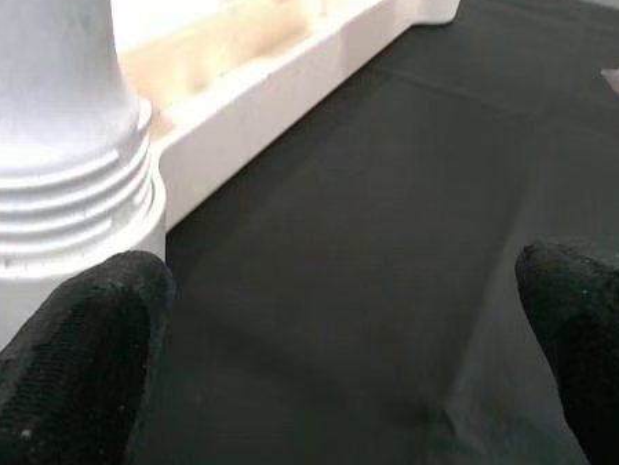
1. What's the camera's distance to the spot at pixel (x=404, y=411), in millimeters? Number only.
158
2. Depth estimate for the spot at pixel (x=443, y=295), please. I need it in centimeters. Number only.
19.5
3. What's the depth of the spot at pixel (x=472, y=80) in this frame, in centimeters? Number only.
34.2
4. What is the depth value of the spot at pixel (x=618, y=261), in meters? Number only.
0.081
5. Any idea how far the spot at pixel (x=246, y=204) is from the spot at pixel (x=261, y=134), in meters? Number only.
0.032
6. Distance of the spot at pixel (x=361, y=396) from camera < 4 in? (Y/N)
N
